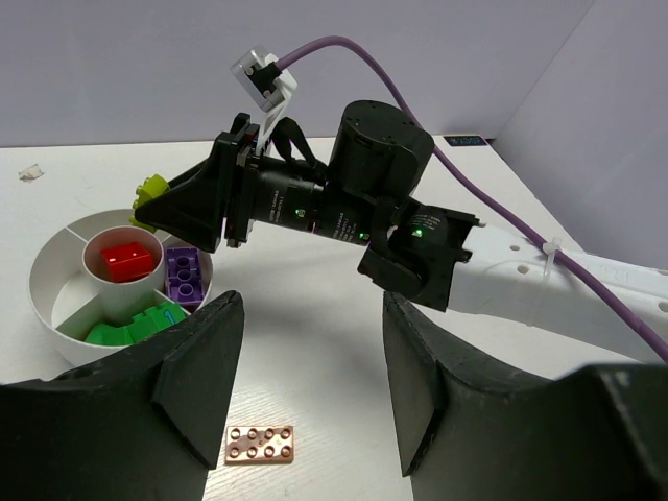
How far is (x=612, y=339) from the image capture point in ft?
0.940

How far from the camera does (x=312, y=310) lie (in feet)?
1.649

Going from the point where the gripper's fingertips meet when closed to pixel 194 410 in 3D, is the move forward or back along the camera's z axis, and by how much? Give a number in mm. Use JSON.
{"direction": "back", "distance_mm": 52}

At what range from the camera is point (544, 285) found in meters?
0.287

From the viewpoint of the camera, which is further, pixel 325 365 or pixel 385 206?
pixel 325 365

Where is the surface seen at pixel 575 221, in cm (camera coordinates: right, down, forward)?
(49.4, -6.5, 80.5)

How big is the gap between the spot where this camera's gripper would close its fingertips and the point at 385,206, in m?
0.173

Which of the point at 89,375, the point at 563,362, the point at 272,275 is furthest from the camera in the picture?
the point at 563,362

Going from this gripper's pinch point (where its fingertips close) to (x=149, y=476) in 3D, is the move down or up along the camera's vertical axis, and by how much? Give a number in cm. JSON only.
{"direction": "down", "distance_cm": 2.4}

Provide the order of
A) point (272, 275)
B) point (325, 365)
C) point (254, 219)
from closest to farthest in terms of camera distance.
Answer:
point (254, 219) → point (325, 365) → point (272, 275)

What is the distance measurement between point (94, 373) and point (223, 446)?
0.348 m

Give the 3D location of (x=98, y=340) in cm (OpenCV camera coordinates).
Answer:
(-19.1, 7.2, 34.1)

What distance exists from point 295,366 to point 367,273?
17.1 centimetres

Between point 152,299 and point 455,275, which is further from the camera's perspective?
point 152,299

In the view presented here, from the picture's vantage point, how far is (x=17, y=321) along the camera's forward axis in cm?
39.8

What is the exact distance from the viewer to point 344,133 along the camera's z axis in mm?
288

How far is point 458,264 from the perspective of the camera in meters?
0.305

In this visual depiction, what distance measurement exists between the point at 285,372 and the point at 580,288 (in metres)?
0.294

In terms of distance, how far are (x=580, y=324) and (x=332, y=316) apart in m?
0.278

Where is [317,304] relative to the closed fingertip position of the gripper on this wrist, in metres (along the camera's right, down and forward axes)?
(-0.005, 0.045, 0.361)

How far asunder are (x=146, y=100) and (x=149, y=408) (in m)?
0.568

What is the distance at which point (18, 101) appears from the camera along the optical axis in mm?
486

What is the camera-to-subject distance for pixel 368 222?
0.333 meters

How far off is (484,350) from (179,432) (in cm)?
52.1

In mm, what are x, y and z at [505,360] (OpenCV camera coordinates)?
(237, 140, 538)

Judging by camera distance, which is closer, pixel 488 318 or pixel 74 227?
pixel 74 227

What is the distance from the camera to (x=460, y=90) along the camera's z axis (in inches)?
30.28
